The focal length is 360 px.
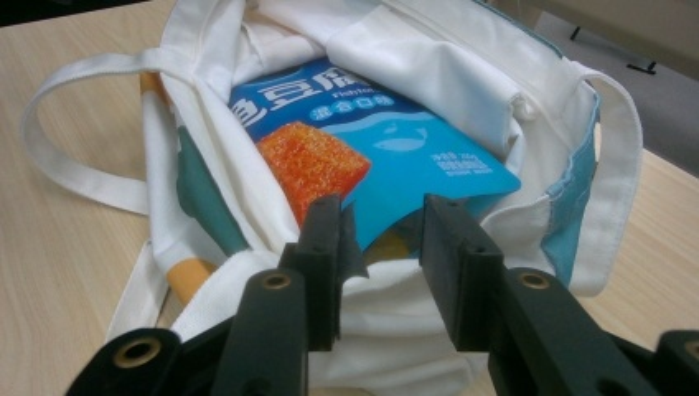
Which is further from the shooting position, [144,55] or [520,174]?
[144,55]

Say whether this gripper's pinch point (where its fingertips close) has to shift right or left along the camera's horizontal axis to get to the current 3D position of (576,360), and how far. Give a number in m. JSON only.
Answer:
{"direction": "right", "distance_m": 0.024}

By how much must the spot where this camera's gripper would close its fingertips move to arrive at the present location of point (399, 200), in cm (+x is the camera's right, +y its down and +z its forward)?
(1.5, -0.5, 5.6)

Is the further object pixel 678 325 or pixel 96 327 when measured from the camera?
pixel 678 325

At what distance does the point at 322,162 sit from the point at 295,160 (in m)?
0.018

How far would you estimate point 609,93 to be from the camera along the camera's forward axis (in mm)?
202

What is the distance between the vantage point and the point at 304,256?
74mm

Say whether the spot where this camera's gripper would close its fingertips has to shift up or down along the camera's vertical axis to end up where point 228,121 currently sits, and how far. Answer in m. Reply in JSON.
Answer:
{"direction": "up", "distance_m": 0.052}

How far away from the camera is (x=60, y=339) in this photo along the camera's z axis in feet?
0.686

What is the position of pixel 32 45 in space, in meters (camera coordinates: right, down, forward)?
(-0.344, -0.166, 0.388)

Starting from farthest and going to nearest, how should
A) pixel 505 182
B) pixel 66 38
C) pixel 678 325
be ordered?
1. pixel 66 38
2. pixel 678 325
3. pixel 505 182

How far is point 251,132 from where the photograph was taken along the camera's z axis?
9.20 inches

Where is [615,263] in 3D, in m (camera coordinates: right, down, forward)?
(0.213, 0.052, 0.284)

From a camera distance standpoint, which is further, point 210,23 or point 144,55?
point 210,23

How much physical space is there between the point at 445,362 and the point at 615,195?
0.471 ft

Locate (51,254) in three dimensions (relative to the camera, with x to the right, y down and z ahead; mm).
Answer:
(-201, 39, 241)

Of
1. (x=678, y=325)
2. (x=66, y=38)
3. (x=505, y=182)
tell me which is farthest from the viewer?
(x=66, y=38)

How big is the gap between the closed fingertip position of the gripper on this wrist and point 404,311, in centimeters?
5.7

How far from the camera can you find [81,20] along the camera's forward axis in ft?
1.405

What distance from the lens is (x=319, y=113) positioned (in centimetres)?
23.1

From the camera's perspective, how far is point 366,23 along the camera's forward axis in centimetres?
28.8

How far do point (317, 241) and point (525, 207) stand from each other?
9.6cm

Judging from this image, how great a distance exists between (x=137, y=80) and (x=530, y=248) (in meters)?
0.396

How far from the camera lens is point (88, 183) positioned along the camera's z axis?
0.870 feet

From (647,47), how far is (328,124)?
1.596m

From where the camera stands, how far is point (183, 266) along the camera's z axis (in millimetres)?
183

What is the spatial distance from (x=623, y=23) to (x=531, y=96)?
1.473 metres
